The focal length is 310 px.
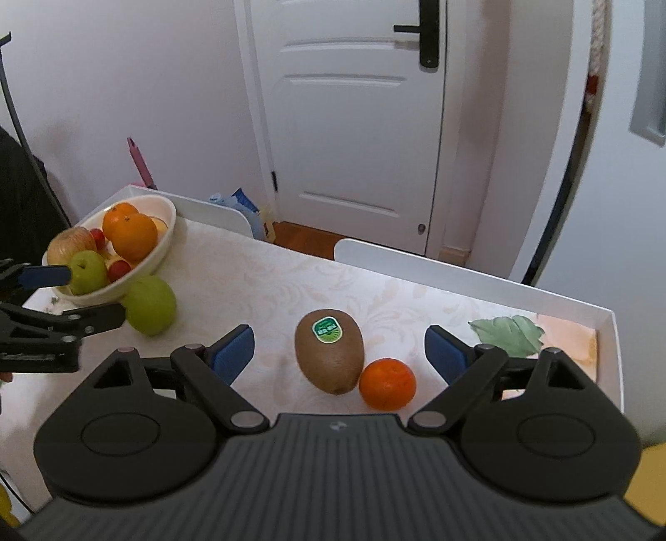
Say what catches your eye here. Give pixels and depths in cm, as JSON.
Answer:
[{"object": "table", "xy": [258, 274], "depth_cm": 30.5}, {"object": "kiwi", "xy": [328, 354], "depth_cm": 20.1}]

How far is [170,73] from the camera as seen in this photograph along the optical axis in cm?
81.2

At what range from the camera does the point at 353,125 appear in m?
1.113

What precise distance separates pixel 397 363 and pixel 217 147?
1.205 metres

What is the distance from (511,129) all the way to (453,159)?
0.524m

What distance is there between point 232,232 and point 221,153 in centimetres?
99.7

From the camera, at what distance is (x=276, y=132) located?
4.203 feet

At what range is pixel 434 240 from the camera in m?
1.303

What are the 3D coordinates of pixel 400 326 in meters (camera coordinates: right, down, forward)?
(0.053, 0.056, 0.252)

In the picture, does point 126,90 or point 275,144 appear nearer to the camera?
point 126,90

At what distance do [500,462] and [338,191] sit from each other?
1.359 m

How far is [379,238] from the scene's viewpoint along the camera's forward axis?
1.440m

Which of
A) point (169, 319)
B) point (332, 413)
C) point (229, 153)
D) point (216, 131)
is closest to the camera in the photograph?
point (332, 413)

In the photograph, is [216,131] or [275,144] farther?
[275,144]

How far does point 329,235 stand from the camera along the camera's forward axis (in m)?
1.561

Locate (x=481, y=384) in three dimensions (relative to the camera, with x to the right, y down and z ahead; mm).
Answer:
(37, 32, 69)

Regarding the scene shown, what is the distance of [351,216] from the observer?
1.422 meters

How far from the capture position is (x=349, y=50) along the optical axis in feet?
3.010
